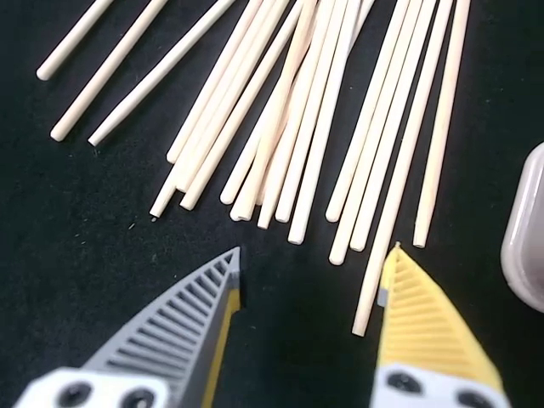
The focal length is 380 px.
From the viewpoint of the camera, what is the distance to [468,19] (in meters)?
0.19

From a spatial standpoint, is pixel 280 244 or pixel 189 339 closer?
pixel 189 339

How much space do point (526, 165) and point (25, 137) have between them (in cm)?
23.3

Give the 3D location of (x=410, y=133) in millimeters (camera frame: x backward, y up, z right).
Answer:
(-177, 33, 64)

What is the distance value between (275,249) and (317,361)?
4.8 centimetres

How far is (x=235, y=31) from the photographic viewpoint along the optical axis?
194 mm

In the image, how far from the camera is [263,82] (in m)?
0.19

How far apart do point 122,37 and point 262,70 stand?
0.08m

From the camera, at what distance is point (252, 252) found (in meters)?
0.17

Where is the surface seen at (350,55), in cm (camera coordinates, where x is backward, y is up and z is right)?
(-19.1, 7.4, 3.9)

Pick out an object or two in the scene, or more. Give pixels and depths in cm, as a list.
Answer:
- chopsticks (297,127): 17.9 cm

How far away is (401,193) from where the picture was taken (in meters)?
0.17

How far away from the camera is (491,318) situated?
0.15 meters

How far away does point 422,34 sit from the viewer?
0.19m

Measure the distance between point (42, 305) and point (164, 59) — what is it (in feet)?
0.41

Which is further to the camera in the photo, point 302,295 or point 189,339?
point 302,295

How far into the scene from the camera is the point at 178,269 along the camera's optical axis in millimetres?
166
